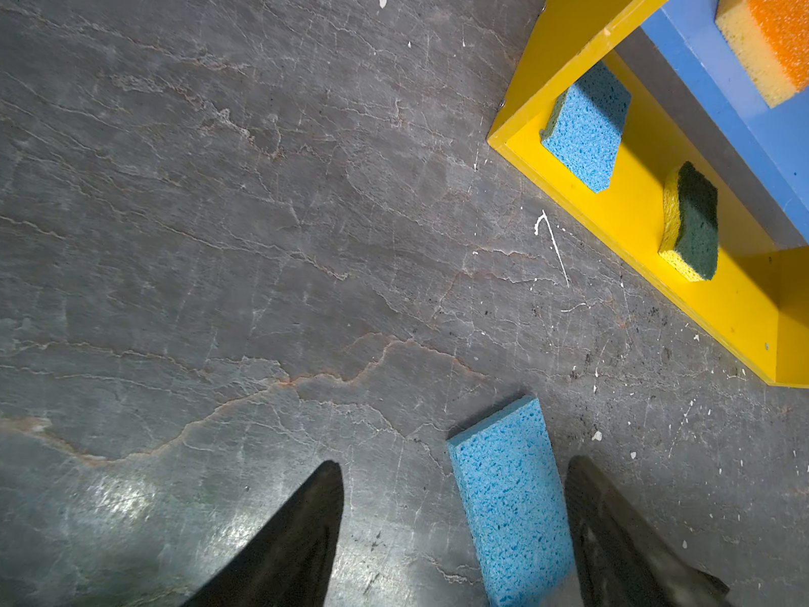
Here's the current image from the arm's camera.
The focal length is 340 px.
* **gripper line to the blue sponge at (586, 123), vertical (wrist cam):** up: 76 millimetres
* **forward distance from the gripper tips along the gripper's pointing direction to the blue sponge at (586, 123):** 283 millimetres
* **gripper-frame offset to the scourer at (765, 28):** right: 178 millimetres, then up: 125 millimetres, then forward: 168 millimetres
